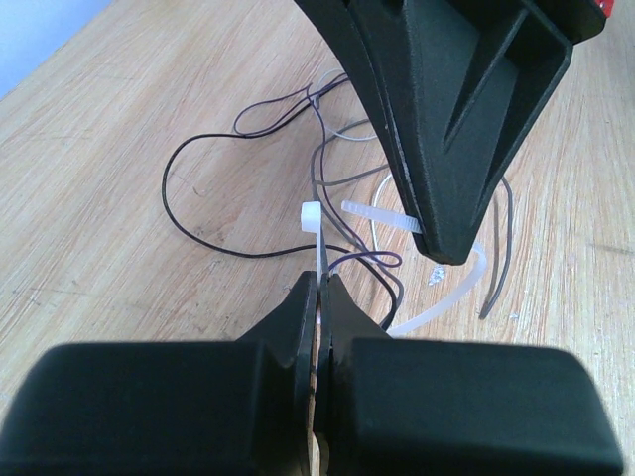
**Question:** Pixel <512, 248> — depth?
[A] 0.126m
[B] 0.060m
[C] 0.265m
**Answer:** [C] 0.265m

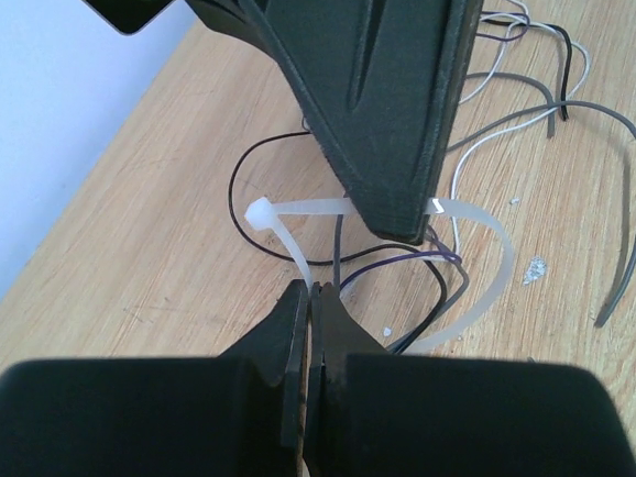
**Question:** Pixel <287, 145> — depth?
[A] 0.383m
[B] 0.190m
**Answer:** [A] 0.383m

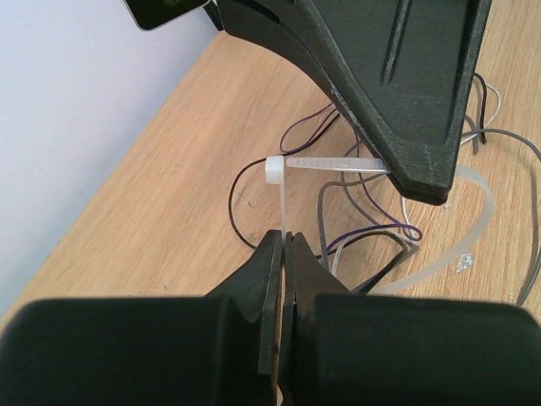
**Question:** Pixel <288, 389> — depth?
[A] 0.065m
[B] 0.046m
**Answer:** [A] 0.065m

